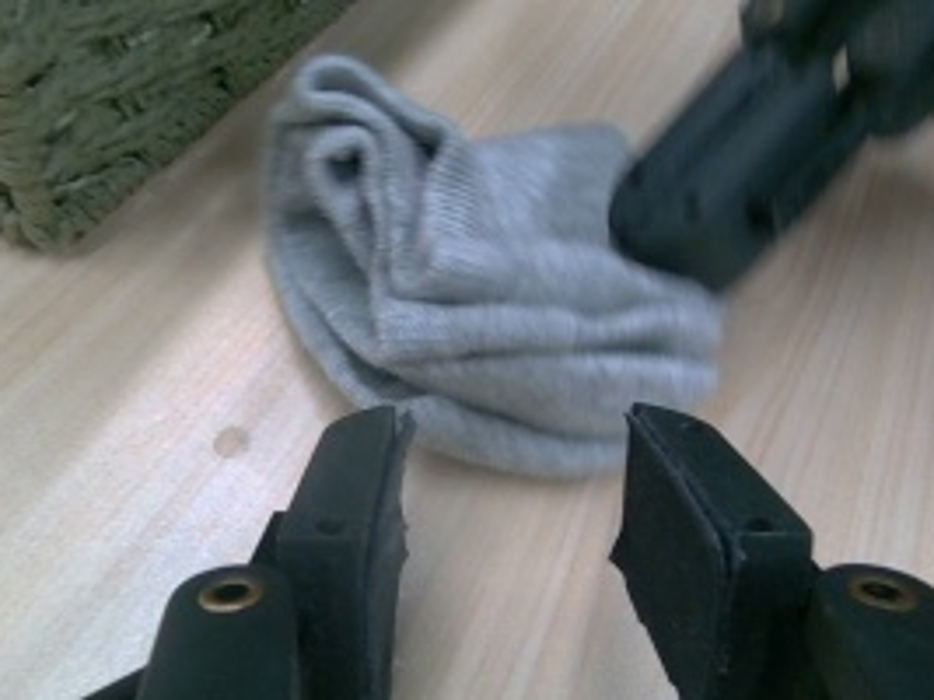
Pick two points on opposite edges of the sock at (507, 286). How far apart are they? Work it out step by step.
Actual span ≈ 8.8 cm
Opposite edges: (269, 223), (718, 343)
Span in pixels = sqrt((718 - 269)^2 + (343 - 223)^2) = 465 px
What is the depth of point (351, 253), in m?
0.143
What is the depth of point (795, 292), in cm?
19.1
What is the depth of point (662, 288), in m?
0.130
